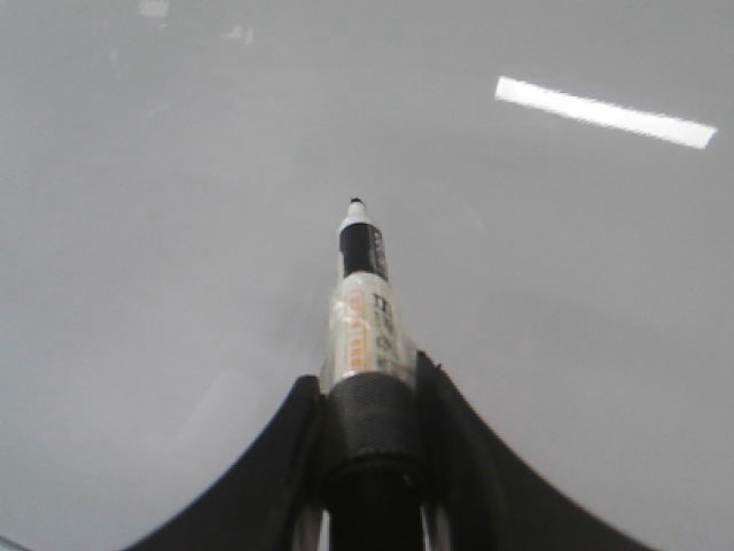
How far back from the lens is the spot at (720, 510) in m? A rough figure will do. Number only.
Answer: 0.24
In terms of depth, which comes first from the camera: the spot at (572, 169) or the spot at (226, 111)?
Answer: spot at (572, 169)
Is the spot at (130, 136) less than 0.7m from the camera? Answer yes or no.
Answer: yes
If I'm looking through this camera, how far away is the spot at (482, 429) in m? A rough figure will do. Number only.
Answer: 0.09
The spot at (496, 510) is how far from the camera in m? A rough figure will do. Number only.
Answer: 0.07
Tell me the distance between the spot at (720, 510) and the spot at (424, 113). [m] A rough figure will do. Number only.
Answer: 0.21
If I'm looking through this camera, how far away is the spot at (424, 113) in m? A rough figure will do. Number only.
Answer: 0.25
